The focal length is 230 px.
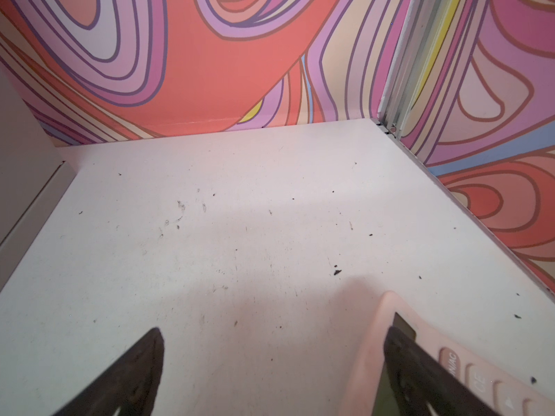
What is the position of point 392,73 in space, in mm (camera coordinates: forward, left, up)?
(405, -195, 215)

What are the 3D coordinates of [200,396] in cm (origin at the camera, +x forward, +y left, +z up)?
(14.5, 4.8, -11.0)

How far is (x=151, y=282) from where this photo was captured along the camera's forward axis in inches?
7.74

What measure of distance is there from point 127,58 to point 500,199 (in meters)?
0.517

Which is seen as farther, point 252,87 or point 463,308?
point 252,87

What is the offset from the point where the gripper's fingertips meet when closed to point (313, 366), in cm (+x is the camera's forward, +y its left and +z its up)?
(6.3, -2.8, -4.9)

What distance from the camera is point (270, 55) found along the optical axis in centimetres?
35.7

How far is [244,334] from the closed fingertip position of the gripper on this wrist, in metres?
0.086

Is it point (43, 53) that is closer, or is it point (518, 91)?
point (518, 91)

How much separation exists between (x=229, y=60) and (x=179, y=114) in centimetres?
11.6

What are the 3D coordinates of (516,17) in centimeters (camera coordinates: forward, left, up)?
(25.0, -24.7, 18.5)

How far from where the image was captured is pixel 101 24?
0.299m

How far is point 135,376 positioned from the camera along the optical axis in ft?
0.239

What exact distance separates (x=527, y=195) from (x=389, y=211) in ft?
0.485

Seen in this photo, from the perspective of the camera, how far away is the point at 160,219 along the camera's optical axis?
24.7cm

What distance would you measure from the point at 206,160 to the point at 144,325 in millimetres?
208

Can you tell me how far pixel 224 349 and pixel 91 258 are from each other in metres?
0.153

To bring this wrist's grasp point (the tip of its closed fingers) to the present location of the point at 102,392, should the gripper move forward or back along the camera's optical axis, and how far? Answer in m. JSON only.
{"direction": "back", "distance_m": 0.032}

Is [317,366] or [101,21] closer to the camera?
[317,366]

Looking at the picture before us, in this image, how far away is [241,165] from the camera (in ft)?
1.030

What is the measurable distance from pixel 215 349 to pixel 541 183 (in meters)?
0.343

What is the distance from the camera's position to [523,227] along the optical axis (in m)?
0.266

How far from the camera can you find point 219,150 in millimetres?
338

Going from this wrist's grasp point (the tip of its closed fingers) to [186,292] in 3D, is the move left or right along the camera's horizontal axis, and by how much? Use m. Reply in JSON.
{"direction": "left", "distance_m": 0.071}

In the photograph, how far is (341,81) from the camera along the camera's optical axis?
0.402 metres

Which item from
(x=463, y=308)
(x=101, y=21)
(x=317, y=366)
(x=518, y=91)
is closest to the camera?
(x=317, y=366)

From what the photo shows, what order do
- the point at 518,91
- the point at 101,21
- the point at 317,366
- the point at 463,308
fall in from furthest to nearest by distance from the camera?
the point at 101,21 → the point at 518,91 → the point at 463,308 → the point at 317,366
